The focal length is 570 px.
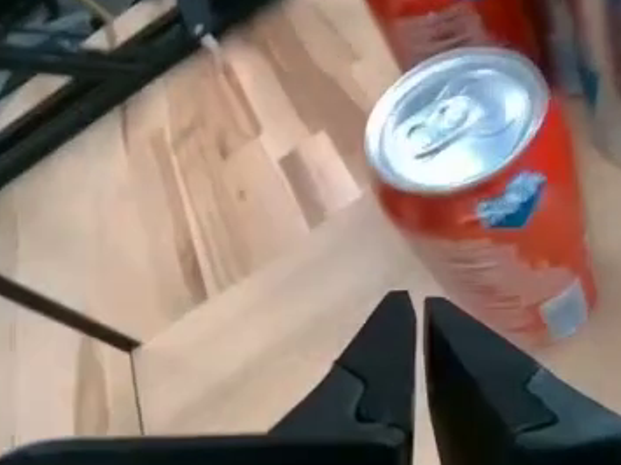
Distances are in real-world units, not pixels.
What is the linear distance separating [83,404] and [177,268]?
114mm

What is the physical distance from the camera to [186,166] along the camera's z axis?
508 millimetres

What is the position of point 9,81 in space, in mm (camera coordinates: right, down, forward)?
(-381, -194, 760)

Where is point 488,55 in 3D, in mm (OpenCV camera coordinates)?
(56, -55, 169)

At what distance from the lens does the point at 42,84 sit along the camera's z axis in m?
0.694

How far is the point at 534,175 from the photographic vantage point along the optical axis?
0.153 meters

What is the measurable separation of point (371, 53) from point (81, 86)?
34.3 centimetres

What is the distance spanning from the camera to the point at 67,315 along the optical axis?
32.5 cm

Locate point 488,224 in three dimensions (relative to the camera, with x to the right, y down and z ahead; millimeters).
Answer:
(51, -2, 157)

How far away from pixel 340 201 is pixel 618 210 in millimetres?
194

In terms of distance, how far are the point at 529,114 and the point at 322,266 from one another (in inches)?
7.24

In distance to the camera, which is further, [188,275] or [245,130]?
[245,130]

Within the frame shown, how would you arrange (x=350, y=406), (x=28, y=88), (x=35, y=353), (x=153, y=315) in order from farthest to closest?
(x=28, y=88), (x=35, y=353), (x=153, y=315), (x=350, y=406)

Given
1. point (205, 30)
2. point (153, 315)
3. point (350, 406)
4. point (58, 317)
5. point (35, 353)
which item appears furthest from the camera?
point (205, 30)

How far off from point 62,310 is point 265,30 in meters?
0.351

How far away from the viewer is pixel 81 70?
596mm

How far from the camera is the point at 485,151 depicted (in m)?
0.152

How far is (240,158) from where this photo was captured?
0.477 m

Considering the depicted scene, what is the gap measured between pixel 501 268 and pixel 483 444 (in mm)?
113

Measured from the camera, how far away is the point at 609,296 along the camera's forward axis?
0.764 ft

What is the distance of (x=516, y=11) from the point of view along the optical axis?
0.751 ft

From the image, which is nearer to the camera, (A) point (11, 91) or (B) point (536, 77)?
(B) point (536, 77)
